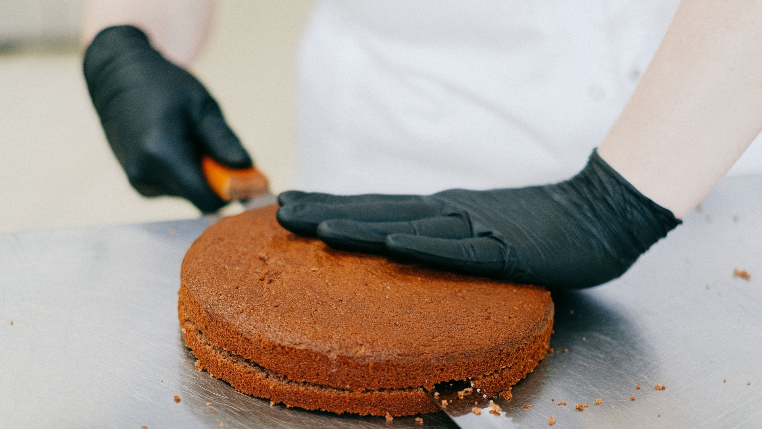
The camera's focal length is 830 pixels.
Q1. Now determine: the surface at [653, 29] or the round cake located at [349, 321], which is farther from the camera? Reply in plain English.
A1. The surface at [653, 29] lies farther out.

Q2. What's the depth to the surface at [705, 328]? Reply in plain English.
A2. Somewhere near 49.7 cm.

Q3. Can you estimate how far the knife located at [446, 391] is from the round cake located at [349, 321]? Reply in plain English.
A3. Best guess: 6.0 cm.

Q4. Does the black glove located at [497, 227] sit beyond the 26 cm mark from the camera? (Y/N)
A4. Y.

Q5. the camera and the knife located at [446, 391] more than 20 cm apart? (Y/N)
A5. Y.

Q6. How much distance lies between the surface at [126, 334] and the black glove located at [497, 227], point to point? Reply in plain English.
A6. I'd say 21.7 cm.

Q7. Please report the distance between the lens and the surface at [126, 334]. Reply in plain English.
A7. It's 45.0 cm away.

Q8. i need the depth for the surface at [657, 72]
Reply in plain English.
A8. It's 46.5 cm away.

